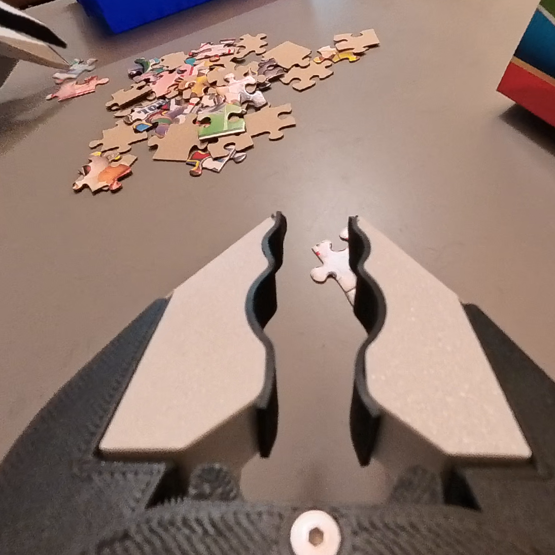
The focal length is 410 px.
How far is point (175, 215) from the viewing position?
28.6cm

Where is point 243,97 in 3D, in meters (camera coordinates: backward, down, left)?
(-0.346, -0.157, 0.026)

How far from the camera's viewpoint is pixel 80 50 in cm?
49.1

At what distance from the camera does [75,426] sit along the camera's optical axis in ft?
0.24

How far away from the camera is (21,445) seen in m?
0.07

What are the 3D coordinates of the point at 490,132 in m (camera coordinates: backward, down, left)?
(-0.265, -0.103, -0.151)

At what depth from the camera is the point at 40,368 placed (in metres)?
0.24

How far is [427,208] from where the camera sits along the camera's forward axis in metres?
0.24

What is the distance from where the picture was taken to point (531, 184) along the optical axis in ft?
0.76

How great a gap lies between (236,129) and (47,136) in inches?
7.32

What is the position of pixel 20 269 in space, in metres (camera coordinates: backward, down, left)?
(-0.288, -0.008, 0.164)

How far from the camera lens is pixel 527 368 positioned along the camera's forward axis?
2.92 inches

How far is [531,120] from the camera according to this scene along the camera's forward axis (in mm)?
263
